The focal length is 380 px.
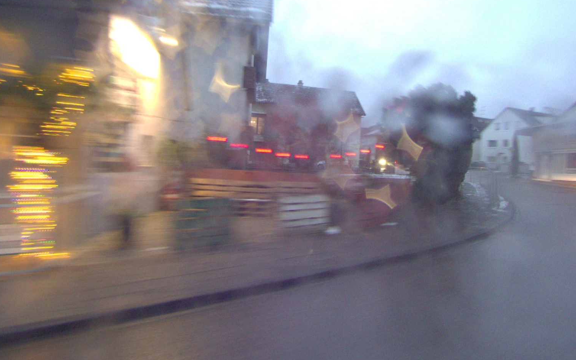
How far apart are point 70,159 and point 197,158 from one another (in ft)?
14.6

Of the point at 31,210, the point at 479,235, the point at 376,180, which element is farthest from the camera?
the point at 376,180

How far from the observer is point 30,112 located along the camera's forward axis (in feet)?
17.1

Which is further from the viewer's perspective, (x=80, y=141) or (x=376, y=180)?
(x=376, y=180)

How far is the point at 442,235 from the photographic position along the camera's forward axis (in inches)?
329

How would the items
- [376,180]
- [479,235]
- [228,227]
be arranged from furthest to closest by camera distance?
1. [376,180]
2. [479,235]
3. [228,227]

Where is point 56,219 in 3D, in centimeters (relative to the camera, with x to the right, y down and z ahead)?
(-342, 56, 562)

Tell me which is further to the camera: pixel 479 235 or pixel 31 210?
pixel 479 235

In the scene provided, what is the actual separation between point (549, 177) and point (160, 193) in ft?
112

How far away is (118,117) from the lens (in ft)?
19.1

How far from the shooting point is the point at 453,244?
7747mm

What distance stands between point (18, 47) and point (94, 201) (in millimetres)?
2531

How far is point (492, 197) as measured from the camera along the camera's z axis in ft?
48.8

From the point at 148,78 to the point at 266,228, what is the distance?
4.42 m

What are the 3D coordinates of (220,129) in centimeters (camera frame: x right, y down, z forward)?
(-319, -230, 1791)

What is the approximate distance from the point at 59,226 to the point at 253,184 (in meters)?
5.49

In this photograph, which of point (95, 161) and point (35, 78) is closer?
point (35, 78)

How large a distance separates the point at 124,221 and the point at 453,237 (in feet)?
22.0

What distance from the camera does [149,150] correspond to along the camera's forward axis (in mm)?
9427

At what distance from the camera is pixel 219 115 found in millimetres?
17867

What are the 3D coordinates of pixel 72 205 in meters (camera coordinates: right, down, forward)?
(-3.52, 0.40, 6.20)

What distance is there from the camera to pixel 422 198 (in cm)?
1157

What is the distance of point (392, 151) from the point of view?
41.2 feet
